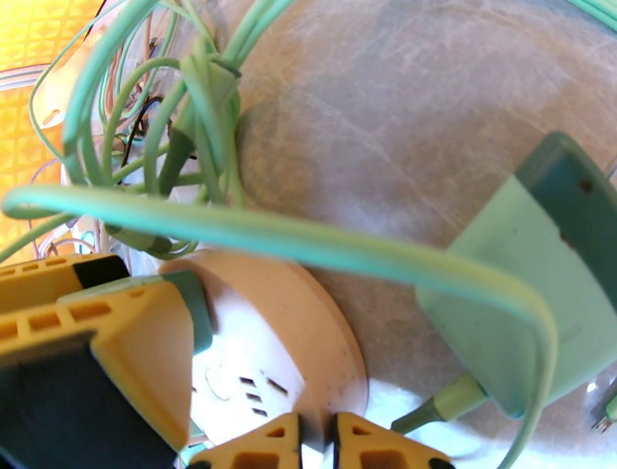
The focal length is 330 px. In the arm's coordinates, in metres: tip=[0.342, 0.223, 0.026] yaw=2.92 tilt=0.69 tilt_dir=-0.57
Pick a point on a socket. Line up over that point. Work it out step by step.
Socket: pixel (285, 325)
Where the gripper would land: (325, 412)
Gap right in the picture ~ -0.011 m
Gap up in the picture ~ 0.028 m
Picture right, in the arm's axes = (cos(yaw), sin(yaw)) = (cos(2.92), sin(2.92)) = (-0.976, 0.220)
Picture up, in the arm's axes = (-sin(yaw), cos(yaw)) = (-0.220, -0.976)
Move = gap right * picture right + gap up * picture up = -0.011 * (-0.976, 0.220) + 0.028 * (-0.220, -0.976) = (0.005, -0.030) m
Target = tip + move = (0.342, 0.223) + (0.005, -0.030) = (0.347, 0.193) m
Length of the move = sqrt(0.005**2 + (-0.030)**2) = 0.030 m
Lined up to begin with (within 0.02 m)? 0.030 >= 0.02, so no
